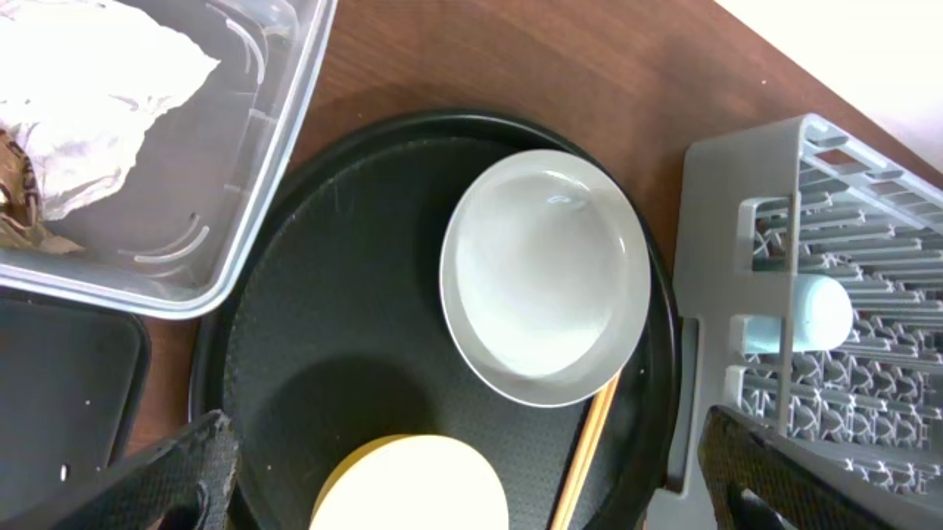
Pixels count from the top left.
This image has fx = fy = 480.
sideways + vertical offset from gripper axis to the white napkin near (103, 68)
Use a full sentence. Aiming the tool tip at the white napkin without moving forward requires 17.4 cm to the left and 5.8 cm up.
Find the left/right offset of the brown wrapper relative to the tips of the gripper. Use a full sentence. The off-center distance of the brown wrapper from the gripper centerline is 19.8 cm to the left.
What forward distance along the gripper's axis separates the fingertips from the white napkin? Use a full sentence. To be level with the white napkin, the gripper must still advance 17.0 cm.
